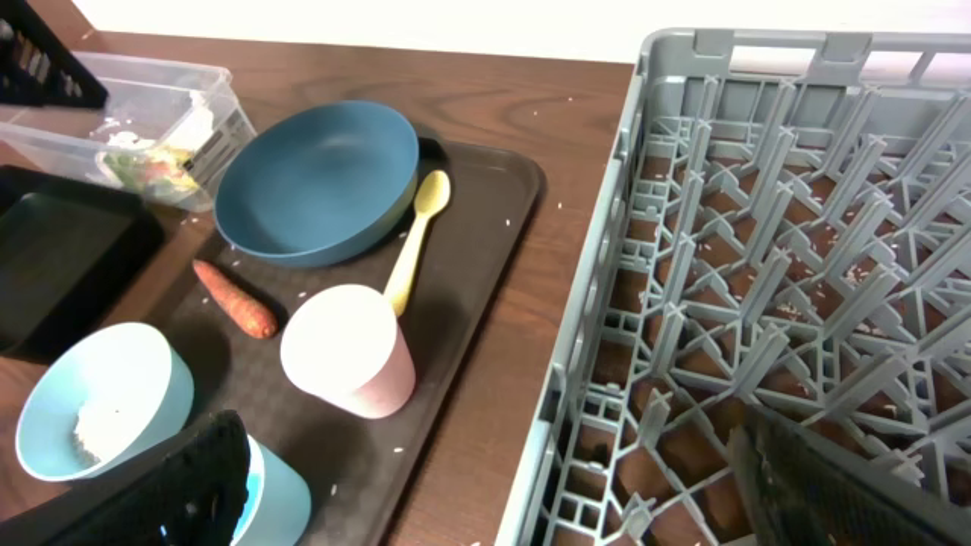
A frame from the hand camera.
Should the camera swing right or left to carry the carrot at (248, 311) away from the centre of the view? Return JSON.
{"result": "right"}

In a sideways sweep starting at the far left edge of the camera view, does the gripper line up with the yellow spoon at (433, 194) before or after its current spot? Return JSON.
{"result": "before"}

Suppose the carrot at (248, 311) and the yellow spoon at (433, 194) trade spots. Would the carrot at (248, 311) then be the one farther right in the image? Return JSON.
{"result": "yes"}

